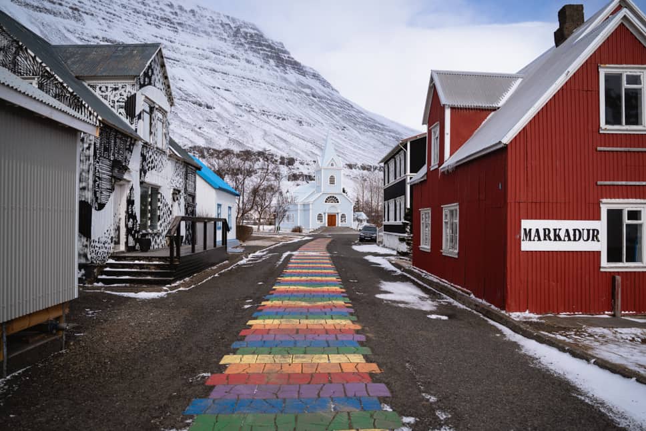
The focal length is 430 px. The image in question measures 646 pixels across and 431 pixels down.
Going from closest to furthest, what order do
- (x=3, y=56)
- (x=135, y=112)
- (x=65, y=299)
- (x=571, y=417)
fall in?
(x=571, y=417) → (x=65, y=299) → (x=3, y=56) → (x=135, y=112)

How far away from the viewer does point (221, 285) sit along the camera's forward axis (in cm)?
1233

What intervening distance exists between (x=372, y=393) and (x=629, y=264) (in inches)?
287

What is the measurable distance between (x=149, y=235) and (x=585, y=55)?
1358 cm

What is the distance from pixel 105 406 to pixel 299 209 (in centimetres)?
6744

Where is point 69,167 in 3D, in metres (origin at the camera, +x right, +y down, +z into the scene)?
(-3.76, -0.71, 6.29)

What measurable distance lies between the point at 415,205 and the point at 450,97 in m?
5.26

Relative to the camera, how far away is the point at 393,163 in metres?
32.6

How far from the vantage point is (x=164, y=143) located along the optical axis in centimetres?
1631

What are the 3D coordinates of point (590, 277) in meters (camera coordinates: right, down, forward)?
(5.58, 1.30, 8.86)

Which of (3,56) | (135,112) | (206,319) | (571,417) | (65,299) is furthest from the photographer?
(135,112)

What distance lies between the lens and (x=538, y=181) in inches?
350

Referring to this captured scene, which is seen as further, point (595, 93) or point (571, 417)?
point (595, 93)

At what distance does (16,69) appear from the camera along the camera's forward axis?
34.4ft

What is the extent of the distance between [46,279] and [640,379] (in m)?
7.64

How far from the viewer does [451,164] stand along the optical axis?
11.9 metres

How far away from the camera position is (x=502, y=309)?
8820mm

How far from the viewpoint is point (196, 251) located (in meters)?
14.5

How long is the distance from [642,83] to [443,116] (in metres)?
4.98

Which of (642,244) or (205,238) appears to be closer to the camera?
(642,244)

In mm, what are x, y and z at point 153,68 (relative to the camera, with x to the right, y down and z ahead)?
(-5960, -5184, 14992)

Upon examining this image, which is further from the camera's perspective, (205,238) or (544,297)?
(205,238)

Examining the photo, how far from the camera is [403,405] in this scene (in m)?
4.39
